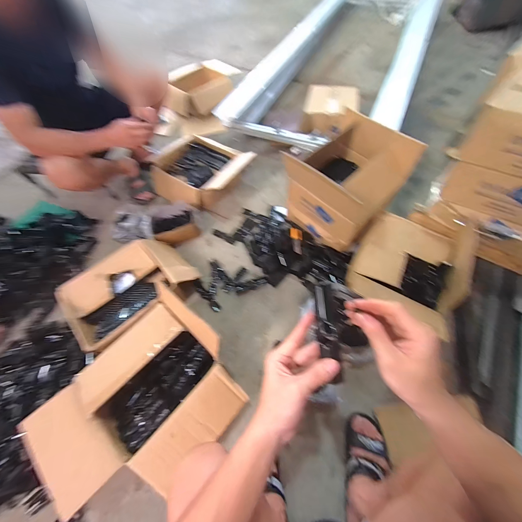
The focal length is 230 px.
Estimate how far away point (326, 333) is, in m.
0.309
